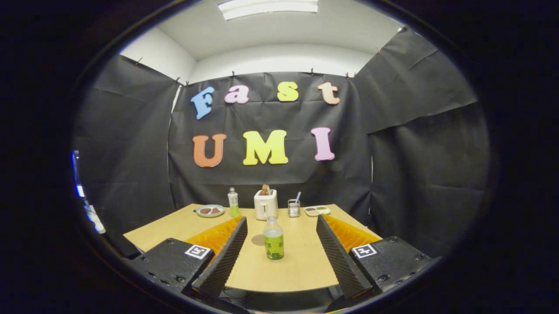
**Question:** How far does the camera sit from the small metal cup at (294,208) in centimeters? Answer in JSON.
**Answer:** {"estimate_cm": 82}

**Question:** Note to self: check how much farther the spot at pixel (355,74) is from the camera than the small round brown coaster at (258,240). [centimeters] Answer in JSON.
**Answer:** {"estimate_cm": 57}

**Question:** Which object, the spot at pixel (361,180) or the small flat tray at (317,211), has more distance to the camera? Answer in JSON.
**Answer:** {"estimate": "spot at pixel (361,180)"}

**Question:** What's the range from the camera to the spot at pixel (291,207) in centimeters? Answer in JSON.
**Answer:** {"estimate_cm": 82}

**Question:** Out of the spot at pixel (194,86) and the spot at pixel (380,126), which one is the farther away? Answer in JSON.
**Answer:** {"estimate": "spot at pixel (194,86)"}

**Question:** the spot at pixel (221,104) vs the spot at pixel (392,117), which is further away
Answer in JSON.
**Answer:** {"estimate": "spot at pixel (221,104)"}

**Question:** Using depth, how far is the small flat tray at (317,211) from the small round brown coaster at (258,240) in centimeters? Answer in JSON.
**Answer:** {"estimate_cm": 44}

